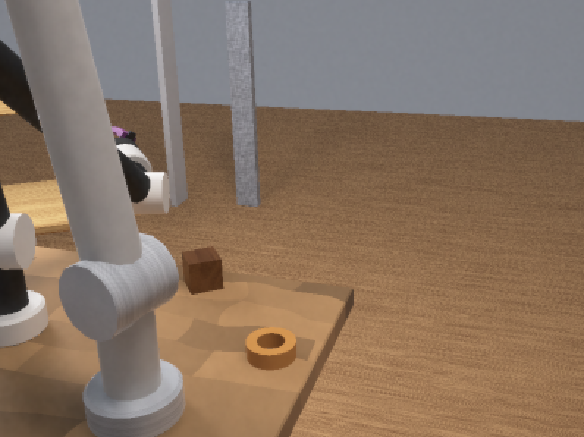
What depth would a depth sensor at the camera report for the cube located at [203, 270], in metres?
Answer: Estimated at 0.88 metres.
How far would I have to move to get from the cube located at [203, 270] to pixel [65, 277] in a straight line, in metres?
Answer: It comes to 0.31 metres.
Pixel [121, 270] or pixel [236, 261], farther from camera?
Answer: The more distant is pixel [236, 261].
Now determine: pixel [27, 68] or pixel [257, 245], which is farther from the camera?
Answer: Pixel [257, 245] is more distant.
Say how far pixel [121, 270] is from pixel [484, 405]. (in metres)
Answer: It comes to 1.47 metres.
Find the depth of pixel [490, 320]. (in metres)
Answer: I'd say 2.20 metres.
quick check: pixel [484, 405] or pixel [65, 277] closer to cam?
Answer: Pixel [65, 277], it seems.
